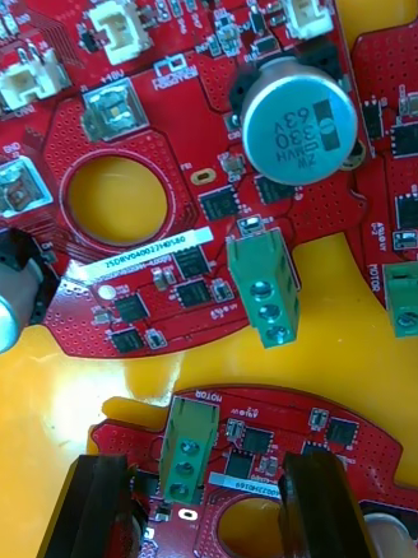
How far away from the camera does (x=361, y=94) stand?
0.278 ft

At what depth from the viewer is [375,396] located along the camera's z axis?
0.377 feet

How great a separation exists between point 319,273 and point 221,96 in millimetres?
42

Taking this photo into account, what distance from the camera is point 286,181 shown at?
0.232ft

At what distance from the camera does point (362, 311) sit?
10.6 cm

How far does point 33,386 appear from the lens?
12.1 centimetres

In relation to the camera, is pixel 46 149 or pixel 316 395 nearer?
pixel 46 149

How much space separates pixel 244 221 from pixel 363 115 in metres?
0.03

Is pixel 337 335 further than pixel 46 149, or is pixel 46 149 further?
pixel 337 335

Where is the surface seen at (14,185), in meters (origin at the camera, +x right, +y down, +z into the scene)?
(-0.034, -0.016, 0.086)

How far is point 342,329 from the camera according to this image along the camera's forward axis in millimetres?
108

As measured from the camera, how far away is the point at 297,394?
11.5cm

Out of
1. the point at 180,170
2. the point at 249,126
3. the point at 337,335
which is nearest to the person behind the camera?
the point at 249,126

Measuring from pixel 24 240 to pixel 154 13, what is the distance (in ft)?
0.16

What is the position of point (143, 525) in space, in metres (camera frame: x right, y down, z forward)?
(-0.016, 0.058, 0.124)

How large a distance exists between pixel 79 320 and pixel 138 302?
0.046ft

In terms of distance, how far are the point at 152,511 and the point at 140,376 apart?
1.36 inches

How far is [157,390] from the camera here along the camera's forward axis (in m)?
0.12

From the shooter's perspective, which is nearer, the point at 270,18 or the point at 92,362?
the point at 270,18

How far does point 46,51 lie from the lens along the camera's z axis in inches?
3.01

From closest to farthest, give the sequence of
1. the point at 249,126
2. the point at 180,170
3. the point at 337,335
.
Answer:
the point at 249,126
the point at 180,170
the point at 337,335

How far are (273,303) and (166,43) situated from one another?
0.05 metres

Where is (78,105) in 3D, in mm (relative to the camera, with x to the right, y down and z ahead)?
(-22, -29, 81)
